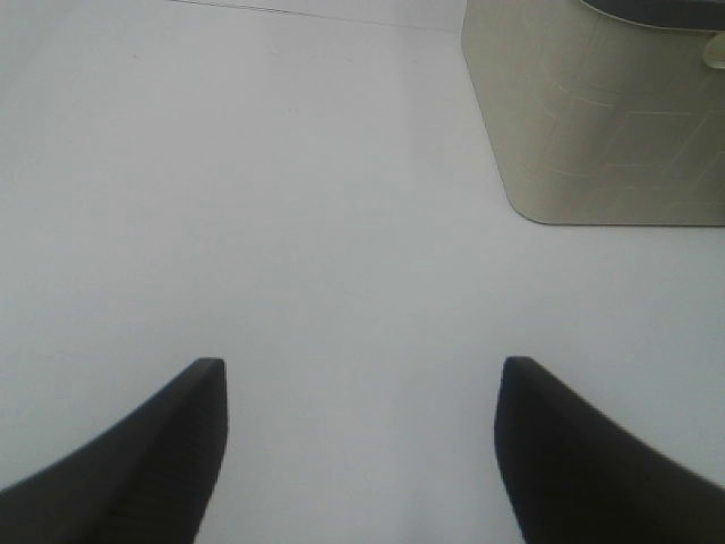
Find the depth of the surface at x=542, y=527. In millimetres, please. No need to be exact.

Around 98 millimetres

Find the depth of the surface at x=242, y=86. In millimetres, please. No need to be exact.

Around 569 millimetres

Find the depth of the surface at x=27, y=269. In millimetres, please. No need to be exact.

Around 409 millimetres

